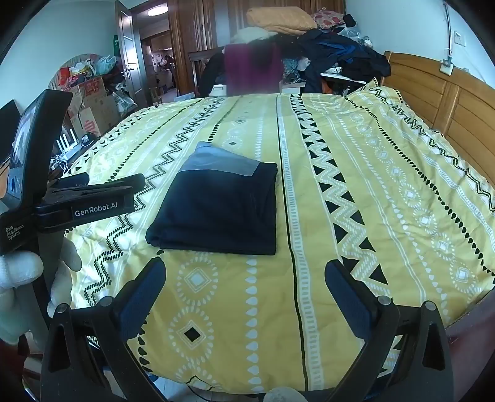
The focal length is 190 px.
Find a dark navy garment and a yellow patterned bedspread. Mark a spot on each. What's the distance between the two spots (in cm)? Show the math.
Dark navy garment: at (217, 211), depth: about 35.0 cm
Yellow patterned bedspread: at (373, 190), depth: about 40.8 cm
Difference in the image plane: about 38.7 cm
Depth difference = 40.8 - 35.0 = 5.8 cm
Straight-line distance = sqrt(difference in the image plane^2 + depth difference^2) = sqrt(38.7^2 + 5.8^2) = 39.1 cm
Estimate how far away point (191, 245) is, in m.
0.307
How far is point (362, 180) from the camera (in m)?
0.438
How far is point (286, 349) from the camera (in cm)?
18.6
